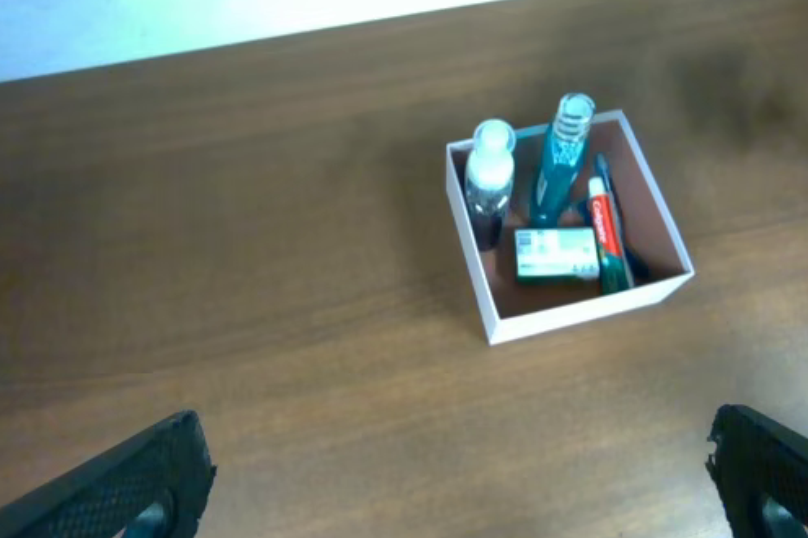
Judging by the image, how wide do you think the mouthwash bottle at pixel (566, 145) is? Give it in mm.
38
